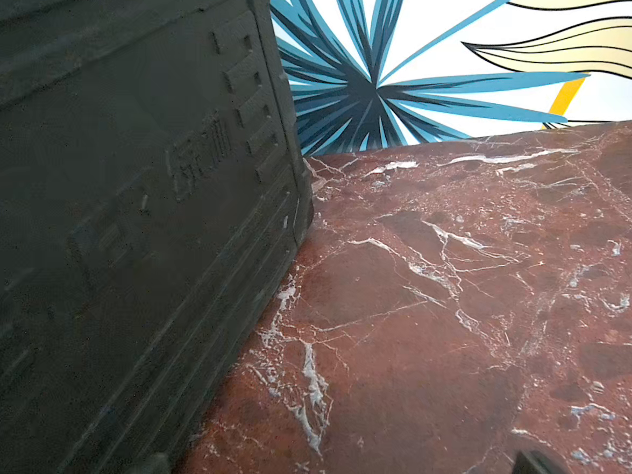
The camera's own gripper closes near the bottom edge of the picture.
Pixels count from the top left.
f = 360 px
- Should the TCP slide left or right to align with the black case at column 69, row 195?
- Left!
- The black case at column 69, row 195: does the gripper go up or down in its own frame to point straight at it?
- Up.
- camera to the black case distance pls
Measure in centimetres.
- 11.9 centimetres.
